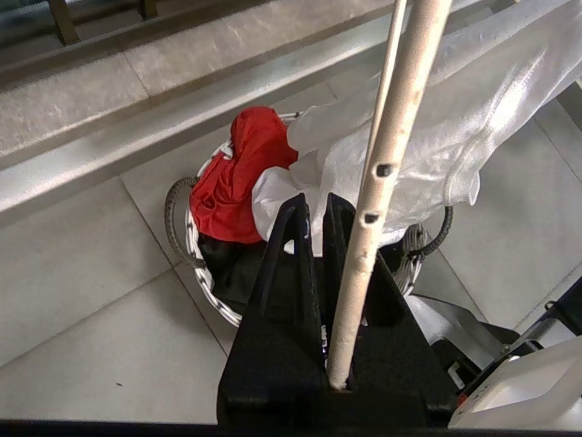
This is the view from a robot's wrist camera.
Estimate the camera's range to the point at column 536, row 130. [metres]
Depth: 1.262 m.

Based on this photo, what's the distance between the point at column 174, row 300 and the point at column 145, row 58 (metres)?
The distance is about 0.478 m.

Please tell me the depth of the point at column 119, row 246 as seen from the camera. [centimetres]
82.6 cm.

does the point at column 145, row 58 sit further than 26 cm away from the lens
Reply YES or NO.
YES

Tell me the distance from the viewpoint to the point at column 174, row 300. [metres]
0.836 m, roughly.

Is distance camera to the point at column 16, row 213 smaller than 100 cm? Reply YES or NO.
YES

